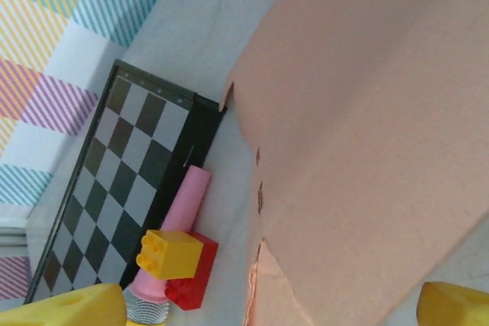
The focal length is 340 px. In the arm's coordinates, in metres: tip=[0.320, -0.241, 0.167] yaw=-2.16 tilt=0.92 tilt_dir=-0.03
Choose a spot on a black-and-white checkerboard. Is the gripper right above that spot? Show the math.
Black-and-white checkerboard: pixel (135, 153)
Where the gripper would land: (404, 283)
Offset right in the image: about -0.245 m
Offset up in the image: about 0.127 m
Image right, in the arm's axes = (cos(yaw), sin(yaw)) = (cos(-2.16), sin(-2.16)) = (-0.556, -0.831)
Image up, in the arm's axes = (-sin(yaw), cos(yaw)) = (0.831, -0.556)
Move = offset right * image right + offset up * image up = -0.245 * (-0.556, -0.831) + 0.127 * (0.831, -0.556) = (0.242, 0.133) m
Target = tip + move = (0.320, -0.241) + (0.242, 0.133) = (0.562, -0.108) m
Distance to move = sqrt(0.242^2 + 0.133^2) = 0.276 m
Lined up (within 0.02 m)? 0.276 >= 0.02, so no
